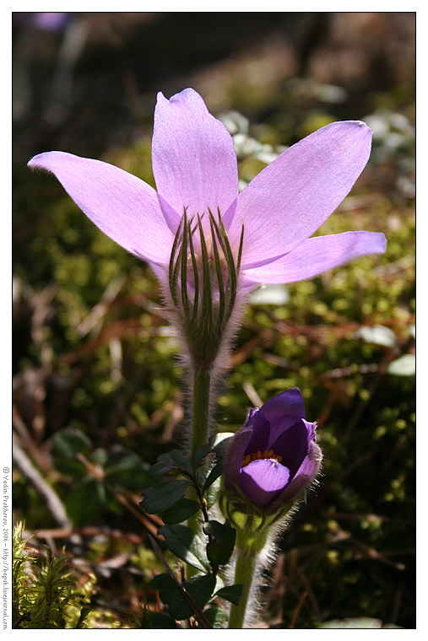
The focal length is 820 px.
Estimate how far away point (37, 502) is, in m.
0.224
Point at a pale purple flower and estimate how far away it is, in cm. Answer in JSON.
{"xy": [216, 192], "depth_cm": 14.9}
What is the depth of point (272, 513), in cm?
14.6
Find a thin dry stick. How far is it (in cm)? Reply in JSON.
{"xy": [41, 487], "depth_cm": 21.9}
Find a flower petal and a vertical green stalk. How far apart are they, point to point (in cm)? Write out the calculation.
Flower petal: at (112, 201), depth ≈ 14.6 cm
Vertical green stalk: at (198, 433), depth ≈ 15.7 cm
Difference in the image plane ≈ 4.6 cm
Depth difference = 15.7 - 14.6 = 1.1 cm
Straight-line distance = sqrt(difference in the image plane^2 + depth difference^2) = sqrt(4.6^2 + 1.1^2) = 4.7 cm
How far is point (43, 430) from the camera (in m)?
0.253
